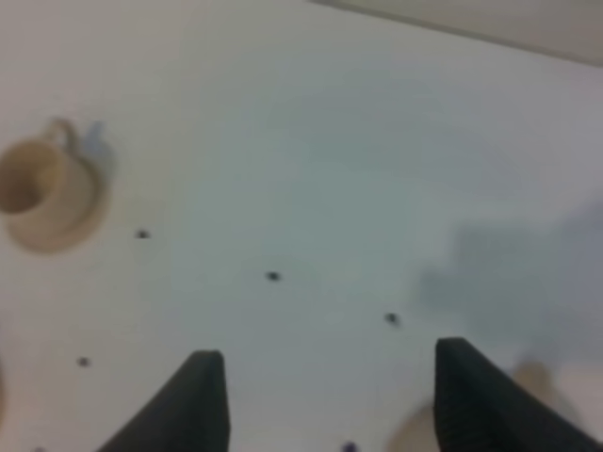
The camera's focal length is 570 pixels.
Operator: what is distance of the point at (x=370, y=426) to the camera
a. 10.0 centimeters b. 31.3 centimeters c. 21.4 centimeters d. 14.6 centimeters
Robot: b.
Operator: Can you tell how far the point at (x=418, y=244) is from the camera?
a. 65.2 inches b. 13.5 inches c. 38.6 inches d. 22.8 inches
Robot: b.
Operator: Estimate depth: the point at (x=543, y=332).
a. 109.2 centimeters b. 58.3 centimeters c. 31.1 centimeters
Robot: c.
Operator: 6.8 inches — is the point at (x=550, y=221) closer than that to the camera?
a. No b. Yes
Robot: a.
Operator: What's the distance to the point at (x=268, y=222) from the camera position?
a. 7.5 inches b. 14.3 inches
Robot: b.
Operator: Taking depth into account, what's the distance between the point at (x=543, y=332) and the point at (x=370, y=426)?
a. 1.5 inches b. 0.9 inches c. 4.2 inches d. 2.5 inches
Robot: c.
